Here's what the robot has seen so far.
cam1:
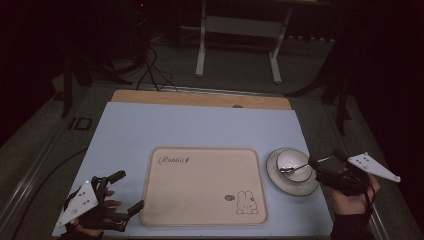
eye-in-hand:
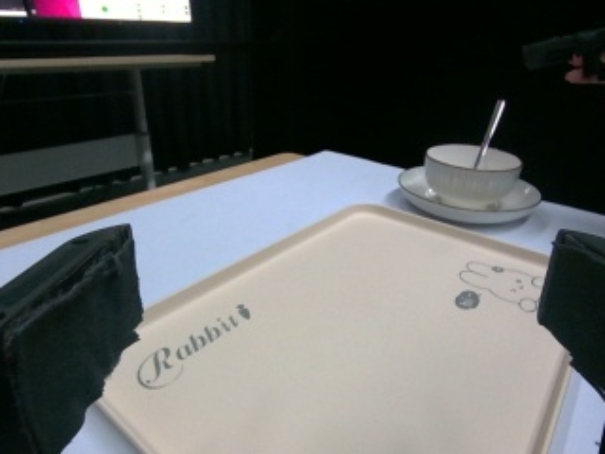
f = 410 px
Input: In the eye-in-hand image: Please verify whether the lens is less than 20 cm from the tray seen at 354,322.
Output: Nope
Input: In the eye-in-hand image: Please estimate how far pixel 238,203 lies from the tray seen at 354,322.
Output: ~27.6 cm
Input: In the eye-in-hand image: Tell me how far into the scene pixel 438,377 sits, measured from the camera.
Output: ~27.2 cm
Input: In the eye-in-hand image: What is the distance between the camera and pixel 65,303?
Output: ~6.8 cm
